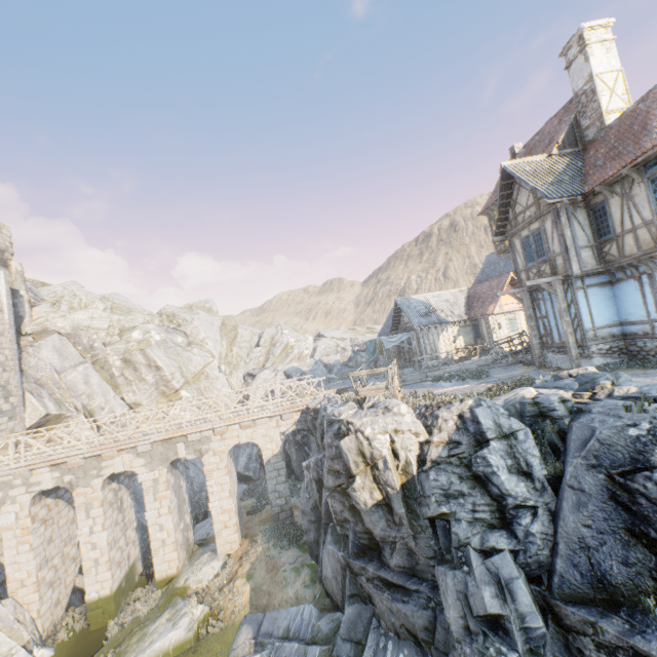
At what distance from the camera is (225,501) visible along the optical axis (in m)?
17.3

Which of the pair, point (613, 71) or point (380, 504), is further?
point (613, 71)

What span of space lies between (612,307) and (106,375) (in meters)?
36.4

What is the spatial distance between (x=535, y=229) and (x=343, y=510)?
48.0 ft

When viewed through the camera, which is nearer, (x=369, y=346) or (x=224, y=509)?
(x=224, y=509)

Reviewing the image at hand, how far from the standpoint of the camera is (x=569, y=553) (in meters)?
7.14

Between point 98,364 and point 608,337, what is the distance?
36.6 m

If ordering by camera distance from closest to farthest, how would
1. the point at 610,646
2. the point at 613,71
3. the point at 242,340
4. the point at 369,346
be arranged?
the point at 610,646 → the point at 613,71 → the point at 369,346 → the point at 242,340

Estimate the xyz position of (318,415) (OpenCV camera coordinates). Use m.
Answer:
(-0.50, 4.41, 16.70)

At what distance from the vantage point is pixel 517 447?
897cm

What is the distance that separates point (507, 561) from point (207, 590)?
13980mm

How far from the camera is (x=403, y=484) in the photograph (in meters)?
9.78

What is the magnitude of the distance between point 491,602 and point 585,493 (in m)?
3.19

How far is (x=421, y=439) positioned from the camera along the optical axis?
10.1m

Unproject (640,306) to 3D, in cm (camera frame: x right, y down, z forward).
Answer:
(1194, -85, 1259)

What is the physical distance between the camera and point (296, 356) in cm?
3941

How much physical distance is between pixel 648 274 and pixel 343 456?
42.2ft

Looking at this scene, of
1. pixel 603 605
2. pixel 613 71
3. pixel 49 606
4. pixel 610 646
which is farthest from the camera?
pixel 49 606

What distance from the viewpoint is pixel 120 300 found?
38.3m

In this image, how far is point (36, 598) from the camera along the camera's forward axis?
596 inches

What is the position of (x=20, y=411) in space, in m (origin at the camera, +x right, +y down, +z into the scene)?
(-19.60, 5.25, 20.88)

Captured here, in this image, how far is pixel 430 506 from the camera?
874cm

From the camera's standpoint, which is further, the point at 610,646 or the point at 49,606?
the point at 49,606
